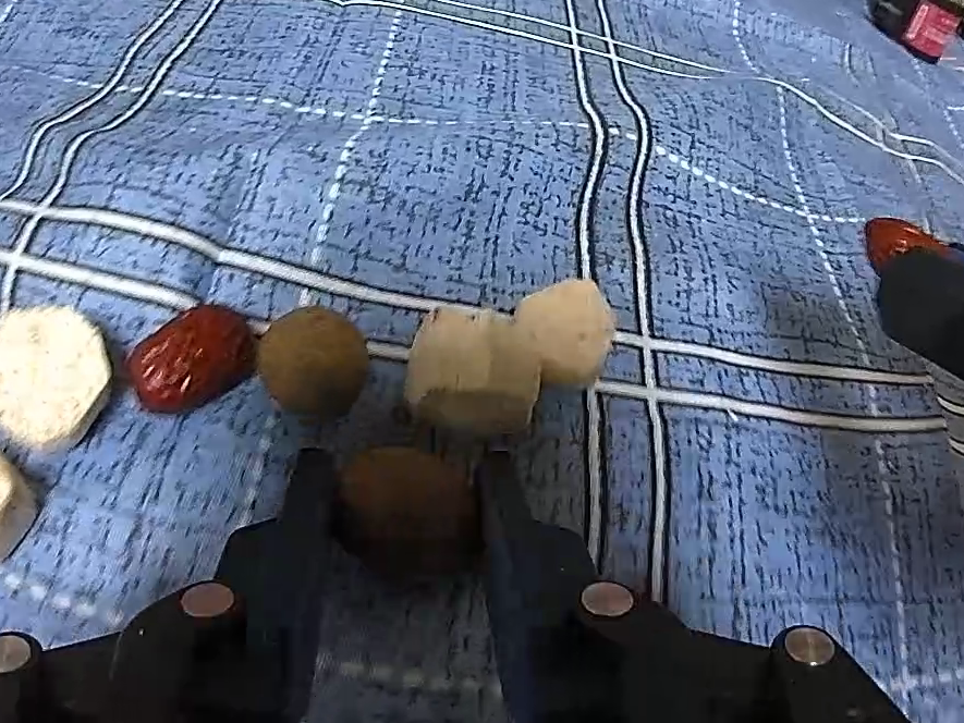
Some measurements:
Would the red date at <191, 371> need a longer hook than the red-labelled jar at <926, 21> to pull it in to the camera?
no

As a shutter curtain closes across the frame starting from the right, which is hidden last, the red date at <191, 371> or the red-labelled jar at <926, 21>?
the red date

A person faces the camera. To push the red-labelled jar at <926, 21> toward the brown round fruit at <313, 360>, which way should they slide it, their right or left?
right

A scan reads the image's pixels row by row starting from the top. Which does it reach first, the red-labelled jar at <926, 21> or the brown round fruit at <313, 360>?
the red-labelled jar

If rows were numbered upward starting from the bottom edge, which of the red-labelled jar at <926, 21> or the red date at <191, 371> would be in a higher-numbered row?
the red-labelled jar

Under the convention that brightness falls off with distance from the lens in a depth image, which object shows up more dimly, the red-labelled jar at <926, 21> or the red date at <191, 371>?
the red-labelled jar

